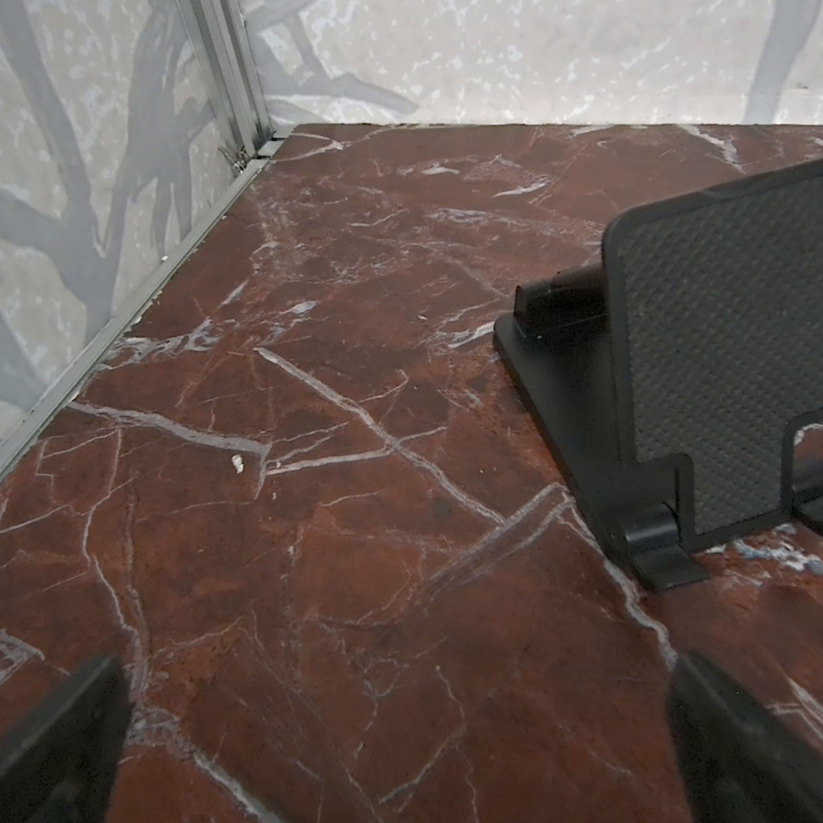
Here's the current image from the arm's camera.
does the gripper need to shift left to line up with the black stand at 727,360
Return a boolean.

False

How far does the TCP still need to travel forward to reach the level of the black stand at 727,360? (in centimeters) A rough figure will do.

7 centimeters along the approach axis.

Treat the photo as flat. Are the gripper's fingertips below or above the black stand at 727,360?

The gripper's fingertips appear below the black stand at 727,360 in the photo.

